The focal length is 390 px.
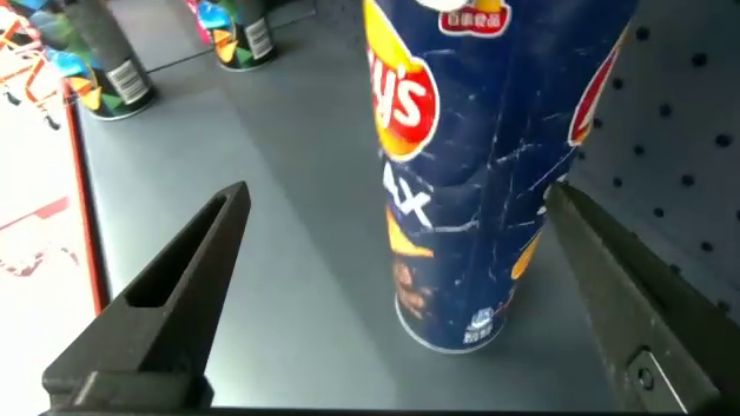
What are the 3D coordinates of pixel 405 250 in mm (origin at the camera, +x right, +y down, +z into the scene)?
(15, 18, 159)

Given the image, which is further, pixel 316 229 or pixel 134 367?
pixel 316 229

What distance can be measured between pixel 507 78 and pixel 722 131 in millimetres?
148

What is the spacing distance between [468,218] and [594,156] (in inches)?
5.75

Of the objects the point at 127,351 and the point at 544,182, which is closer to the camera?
the point at 127,351

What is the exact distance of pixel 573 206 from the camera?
0.354 feet

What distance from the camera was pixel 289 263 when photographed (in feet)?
0.880

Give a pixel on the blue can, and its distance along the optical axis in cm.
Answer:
(463, 173), 11.1 cm

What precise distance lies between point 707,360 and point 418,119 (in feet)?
0.250

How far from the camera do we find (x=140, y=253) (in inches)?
11.00

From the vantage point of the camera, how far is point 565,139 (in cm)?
10.6

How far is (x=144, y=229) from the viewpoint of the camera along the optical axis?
11.55 inches

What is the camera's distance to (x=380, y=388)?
0.703ft

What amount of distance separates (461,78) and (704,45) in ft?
0.469

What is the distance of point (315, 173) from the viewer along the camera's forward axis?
1.050 feet

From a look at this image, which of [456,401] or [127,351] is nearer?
[127,351]

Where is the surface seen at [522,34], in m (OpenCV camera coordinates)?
(0.031, -0.035, 0.079)

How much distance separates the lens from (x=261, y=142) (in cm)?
34.9
